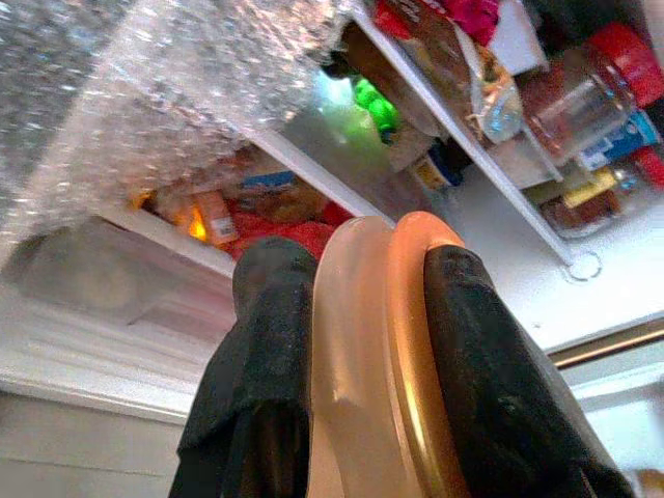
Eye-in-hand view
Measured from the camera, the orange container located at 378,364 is 2.7 in away.
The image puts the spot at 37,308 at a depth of 26.1 in.
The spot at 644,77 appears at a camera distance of 16.7 in.
